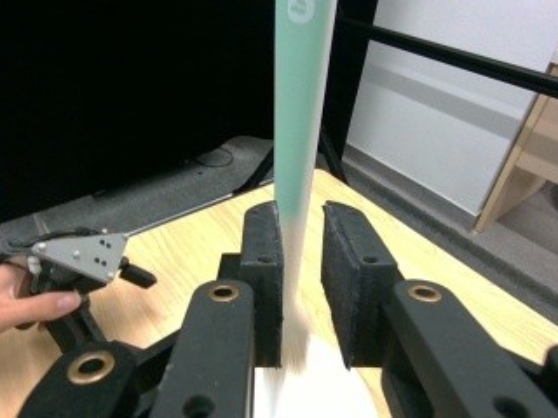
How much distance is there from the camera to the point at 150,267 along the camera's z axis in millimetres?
523

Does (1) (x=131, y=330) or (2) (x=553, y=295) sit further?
(2) (x=553, y=295)

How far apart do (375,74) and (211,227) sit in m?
1.335

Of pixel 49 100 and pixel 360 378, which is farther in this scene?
pixel 49 100

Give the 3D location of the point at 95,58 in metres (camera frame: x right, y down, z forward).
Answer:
(-0.625, -0.514, 1.264)

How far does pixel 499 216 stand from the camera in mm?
1616

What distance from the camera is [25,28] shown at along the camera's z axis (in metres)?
1.101

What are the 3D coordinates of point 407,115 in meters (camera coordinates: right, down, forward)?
(0.537, -0.392, 1.603)

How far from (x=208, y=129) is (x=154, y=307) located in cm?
135.8

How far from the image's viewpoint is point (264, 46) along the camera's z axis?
1.662 metres

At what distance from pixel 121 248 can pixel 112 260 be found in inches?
0.69

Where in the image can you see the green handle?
(300, 89)

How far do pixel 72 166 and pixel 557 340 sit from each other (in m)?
1.518

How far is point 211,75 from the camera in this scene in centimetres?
158.3

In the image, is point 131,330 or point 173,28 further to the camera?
point 173,28

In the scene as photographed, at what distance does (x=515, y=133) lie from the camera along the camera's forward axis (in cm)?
129.8

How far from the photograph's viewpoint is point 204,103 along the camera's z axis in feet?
5.375

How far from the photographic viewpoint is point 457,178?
152.7cm
